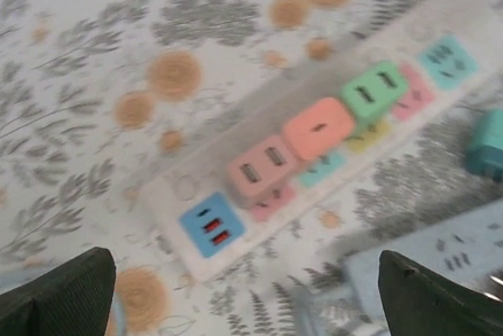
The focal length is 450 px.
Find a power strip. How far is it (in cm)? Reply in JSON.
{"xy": [455, 23], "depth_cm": 33.5}
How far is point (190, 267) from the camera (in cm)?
29.9
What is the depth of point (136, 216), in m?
0.334
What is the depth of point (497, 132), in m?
0.327
